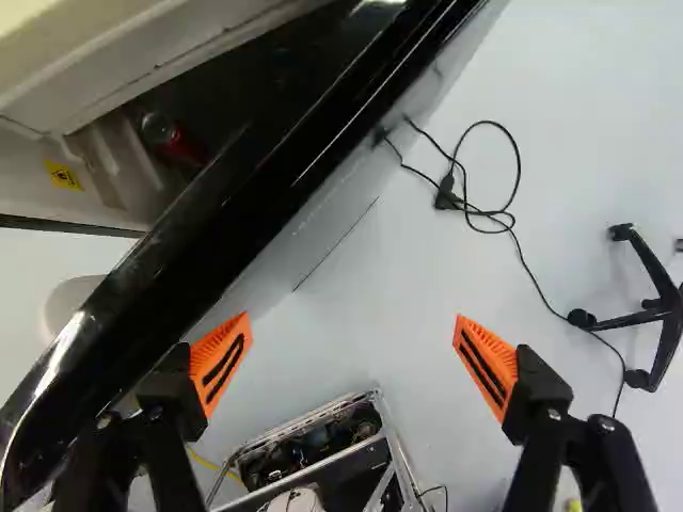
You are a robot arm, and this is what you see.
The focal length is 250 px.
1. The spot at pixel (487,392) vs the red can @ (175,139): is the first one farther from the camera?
No.
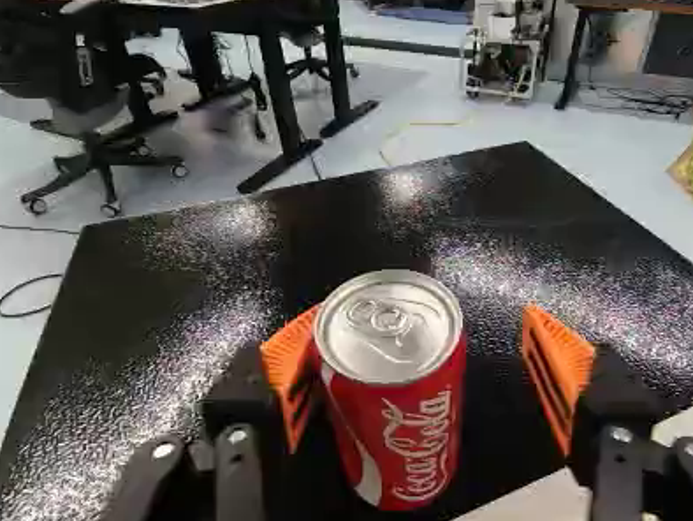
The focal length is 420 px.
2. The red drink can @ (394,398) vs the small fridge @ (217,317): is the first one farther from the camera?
No.
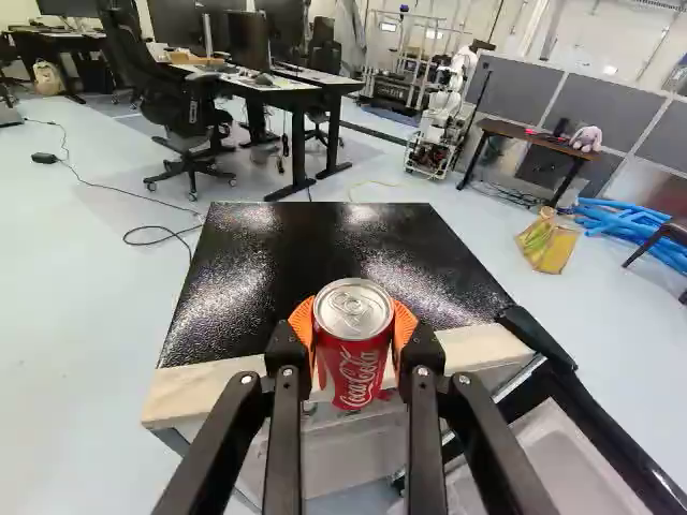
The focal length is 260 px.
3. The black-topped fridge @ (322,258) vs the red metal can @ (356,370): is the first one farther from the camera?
Yes.
